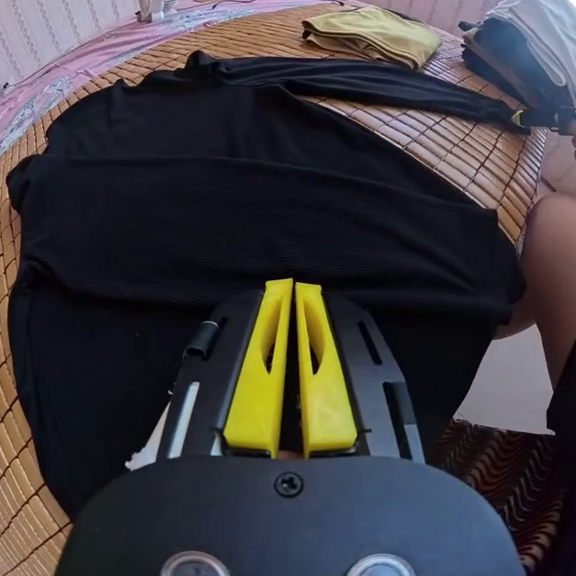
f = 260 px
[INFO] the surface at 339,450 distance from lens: 0.061 meters.
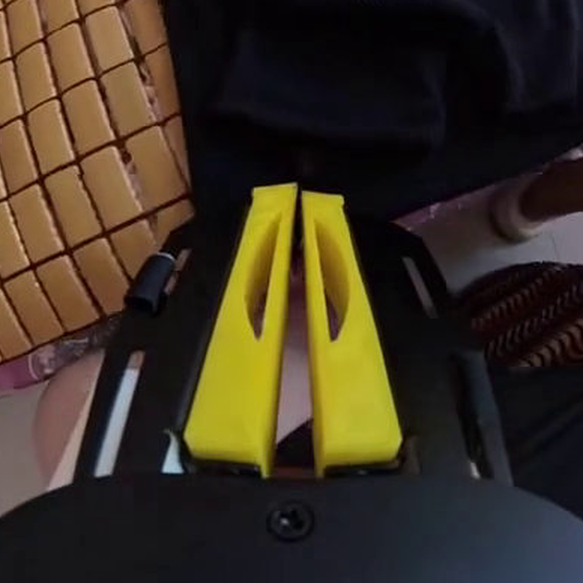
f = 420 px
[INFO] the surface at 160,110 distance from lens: 0.207 meters.
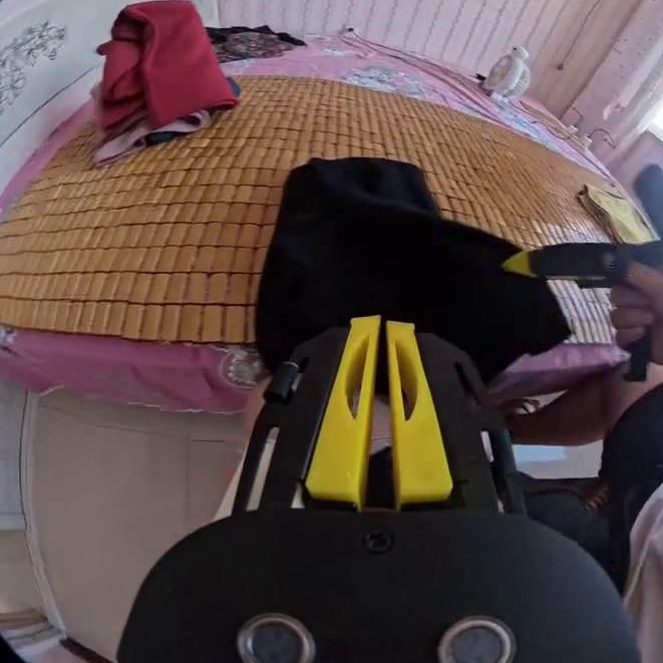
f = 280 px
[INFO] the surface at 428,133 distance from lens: 0.586 meters.
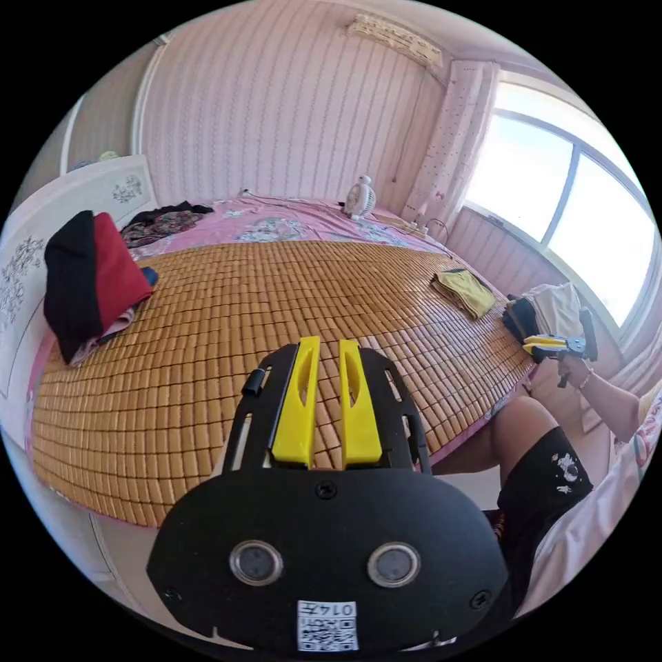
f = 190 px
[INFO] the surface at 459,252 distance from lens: 1.672 meters.
